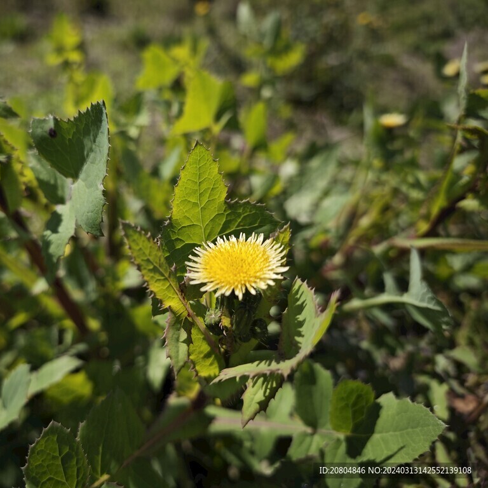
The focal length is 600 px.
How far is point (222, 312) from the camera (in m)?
0.16
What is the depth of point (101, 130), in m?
0.17
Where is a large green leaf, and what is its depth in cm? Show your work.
Pixel: (77, 164)
Edge pixels: (52, 269), (79, 112)
Span in the image = √((79 − 52)² + (269 − 112)²) = 159 px
True span ≈ 4.6 cm
Distance = focal length × true span / span in the image = 600 × 4.6 / 159 = 17.4 cm
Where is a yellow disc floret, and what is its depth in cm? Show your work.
Pixel: (237, 265)
Edge pixels: (188, 271), (286, 258)
Span in the image = √((286 − 188)² + (271 − 258)²) = 99 px
True span ≈ 2.5 cm
Distance = focal length × true span / span in the image = 600 × 2.5 / 99 = 15.2 cm
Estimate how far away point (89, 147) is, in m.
0.17
